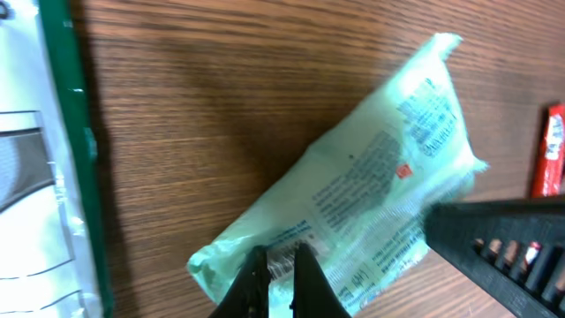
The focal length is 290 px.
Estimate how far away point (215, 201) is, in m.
0.108
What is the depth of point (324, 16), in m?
0.113
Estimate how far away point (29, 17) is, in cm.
6.6
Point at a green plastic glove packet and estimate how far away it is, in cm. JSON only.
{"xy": [391, 163], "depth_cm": 10.4}
